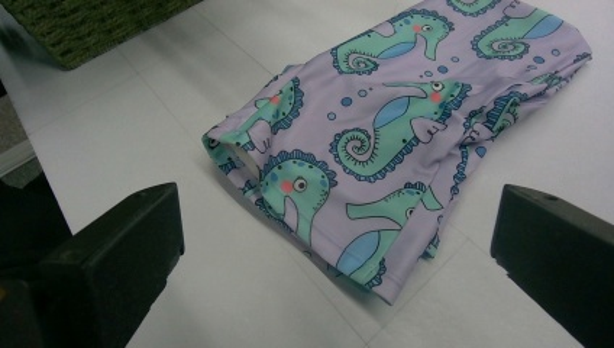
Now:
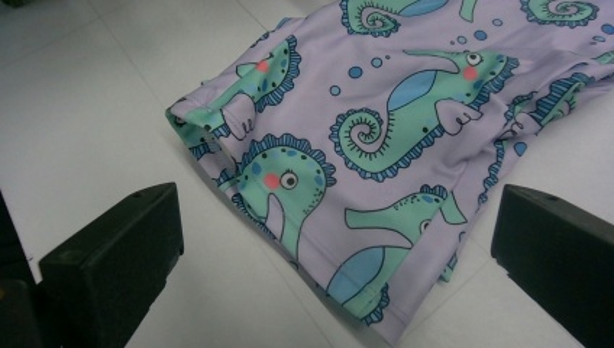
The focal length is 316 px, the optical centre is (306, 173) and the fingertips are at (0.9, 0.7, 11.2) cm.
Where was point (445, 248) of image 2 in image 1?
[427, 228]
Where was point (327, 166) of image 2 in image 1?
[330, 172]
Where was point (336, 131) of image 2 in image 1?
[335, 146]
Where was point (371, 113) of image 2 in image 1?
[361, 131]
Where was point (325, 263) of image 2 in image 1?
[333, 246]
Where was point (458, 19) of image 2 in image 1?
[424, 59]
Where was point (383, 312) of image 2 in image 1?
[381, 278]
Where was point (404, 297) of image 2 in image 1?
[398, 266]
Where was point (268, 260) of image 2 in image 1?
[286, 252]
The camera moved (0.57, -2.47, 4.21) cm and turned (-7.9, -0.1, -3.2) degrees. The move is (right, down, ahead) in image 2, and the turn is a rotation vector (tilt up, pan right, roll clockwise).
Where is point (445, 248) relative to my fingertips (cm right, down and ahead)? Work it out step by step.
In image 1: (427, 228)
Lens distortion: small
Corrected for the turn = (427, 228) rotated by (7.9, 0.1, 3.2) degrees = (424, 190)
Shift in y = 190 - 248 = -58 px
Pixels from centre = 190 - 173 = 17 px
Depth = (focal length * move down - pixels from centre * move ahead) / shift = (316 * (-2.47) - 17 * 4.21) / (-58) = (-780.52 - 71.57) / (-58) = -852.09 / (-58) = 14.7 cm
Right of the camera = (x - centre x) * depth / focal length = (445 - 306) * 14.7 / 316 = 6.5 cm
Down from the camera = (y - centre y) * depth / focal length = (248 - 173) * 14.7 / 316 = 3.5 cm
From the fingertips = (right, down, depth) - fingertips = (6.5, 3.5, 14.7) - (0.9, 0.7, 11.2) = (5.6, 2.8, 3.5) cm
Between the fingers? no
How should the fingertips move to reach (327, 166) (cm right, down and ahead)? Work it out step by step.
In image 1: (330, 172)
Lens distortion: small
Corrected for the turn = (330, 172) rotated by (7.9, 0.1, 3.2) degrees = (332, 130)
Shift in y = 130 - 166 = -36 px
Pixels from centre = 130 - 173 = -43 px
Depth = (focal length * move down - pixels from centre * move ahead) / shift = (316 * (-2.47) - (-43) * 4.21) / (-36) = (-780.52 - (-181.03)) / (-36) = -599.49 / (-36) = 16.7 cm
Right of the camera = (x - centre x) * depth / focal length = (327 - 306) * 16.7 / 316 = 1.1 cm
Down from the camera = (y - centre y) * depth / focal length = (166 - 173) * 16.7 / 316 = -0.4 cm
From the fingertips = (right, down, depth) - fingertips = (1.1, -0.4, 16.7) - (0.9, 0.7, 11.2) = (0.2, -1.1, 5.5) cm
Between the fingers? no
